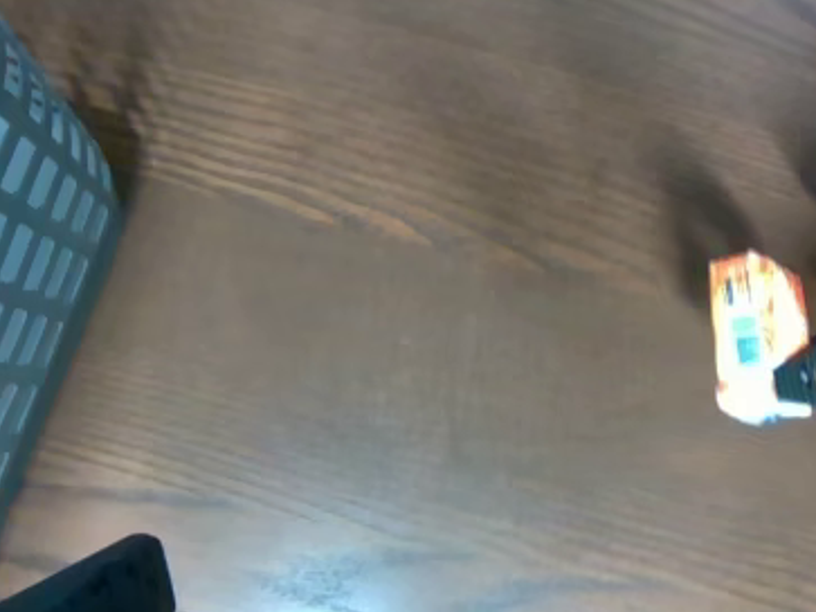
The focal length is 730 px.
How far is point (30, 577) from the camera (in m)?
0.416
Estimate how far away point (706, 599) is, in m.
0.453
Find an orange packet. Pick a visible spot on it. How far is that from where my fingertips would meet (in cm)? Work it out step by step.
Where the fingertips would meet: at (510, 576), depth ≈ 9.5 cm
Orange packet: at (760, 304), depth ≈ 35.7 cm
Forward = object depth − fingertip depth = 35.7 − 9.5 = 26.2 cm
Right of the fingertips ≈ 12.0 cm
Down from the fingertips ≈ -4.0 cm
Distance = √(forward² + right² + down²) = √(26.2² + 12.0² + (-4.0)²) = 29.1 cm
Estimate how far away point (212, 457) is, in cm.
43.6
